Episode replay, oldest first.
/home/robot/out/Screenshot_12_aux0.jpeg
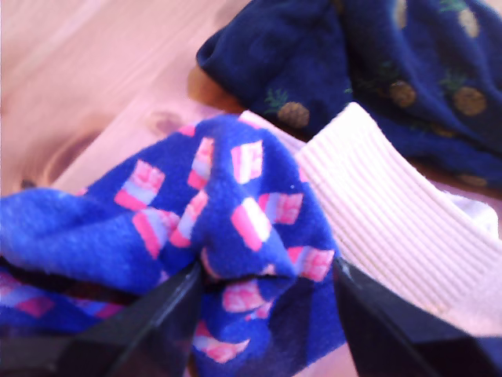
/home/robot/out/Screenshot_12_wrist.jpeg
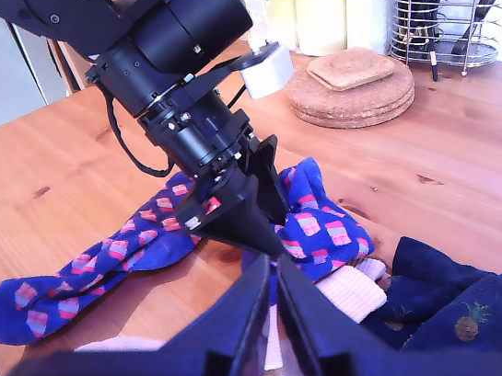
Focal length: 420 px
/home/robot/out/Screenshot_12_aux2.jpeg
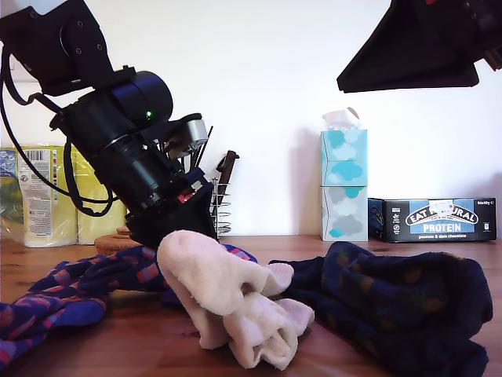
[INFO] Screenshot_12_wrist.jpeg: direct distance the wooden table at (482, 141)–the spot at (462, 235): 0.165 meters
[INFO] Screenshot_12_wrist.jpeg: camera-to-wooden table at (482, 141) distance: 0.487 meters
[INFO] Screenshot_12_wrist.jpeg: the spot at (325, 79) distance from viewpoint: 0.572 meters
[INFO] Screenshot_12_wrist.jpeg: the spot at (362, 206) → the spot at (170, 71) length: 0.244 meters
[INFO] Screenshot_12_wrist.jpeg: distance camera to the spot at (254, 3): 0.744 meters
